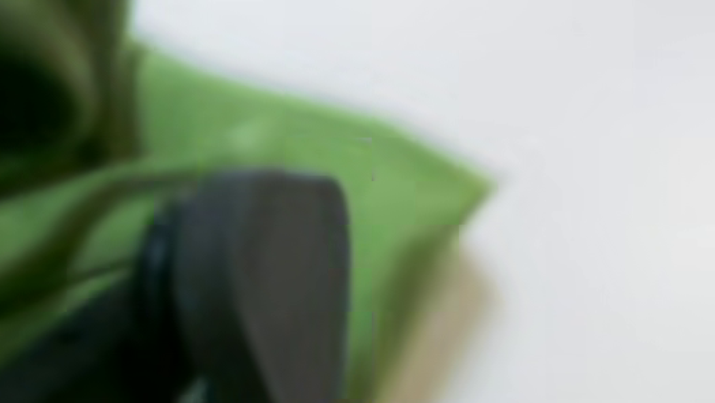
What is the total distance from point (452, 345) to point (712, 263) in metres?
0.087

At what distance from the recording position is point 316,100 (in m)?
0.214

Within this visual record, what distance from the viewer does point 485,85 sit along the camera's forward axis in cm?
21.9

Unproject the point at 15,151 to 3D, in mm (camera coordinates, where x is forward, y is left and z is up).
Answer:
(171, 65, 9)

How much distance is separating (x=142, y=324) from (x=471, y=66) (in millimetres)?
157

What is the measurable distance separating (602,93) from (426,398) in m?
0.105

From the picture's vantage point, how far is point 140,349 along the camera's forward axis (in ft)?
0.266

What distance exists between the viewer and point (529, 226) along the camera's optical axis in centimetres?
21.4

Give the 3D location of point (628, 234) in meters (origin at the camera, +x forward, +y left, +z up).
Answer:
(0.216, -0.082, -0.009)

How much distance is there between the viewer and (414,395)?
0.673 feet

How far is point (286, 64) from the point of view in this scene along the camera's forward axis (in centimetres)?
21.5

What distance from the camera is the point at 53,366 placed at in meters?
0.077

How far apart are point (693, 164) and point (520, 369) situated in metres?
0.085

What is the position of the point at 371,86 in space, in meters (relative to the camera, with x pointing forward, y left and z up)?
(0.217, -0.005, 0.031)

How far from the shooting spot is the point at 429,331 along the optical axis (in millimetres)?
208

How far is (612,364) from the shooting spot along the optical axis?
0.209m
